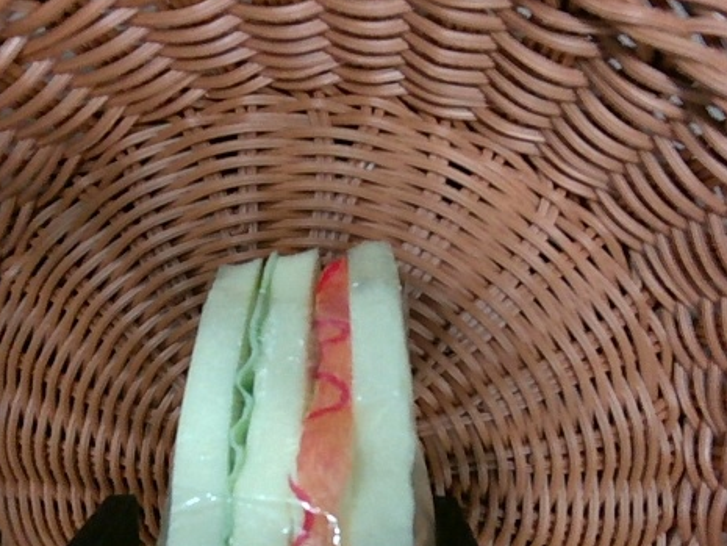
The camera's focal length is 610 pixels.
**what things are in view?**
sandwich, wicker basket, dark gripper tips

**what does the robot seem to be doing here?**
It seems to be picking up a wrapped sandwich from a wicker basket or placing it there.

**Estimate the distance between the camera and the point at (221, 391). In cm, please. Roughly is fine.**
13 cm

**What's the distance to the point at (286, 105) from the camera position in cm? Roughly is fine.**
16 cm

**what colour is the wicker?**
brown

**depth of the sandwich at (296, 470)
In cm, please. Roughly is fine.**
11 cm

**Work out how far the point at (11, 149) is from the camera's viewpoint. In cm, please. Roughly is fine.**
15 cm

